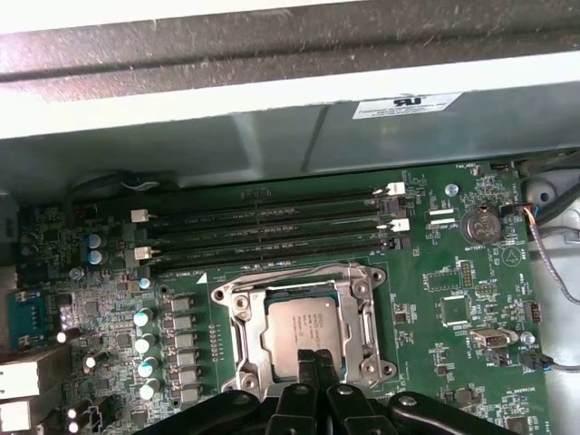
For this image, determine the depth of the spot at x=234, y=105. About 2.6 inches
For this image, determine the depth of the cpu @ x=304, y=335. About 8.0 inches
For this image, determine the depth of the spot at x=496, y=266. About 8.6 inches
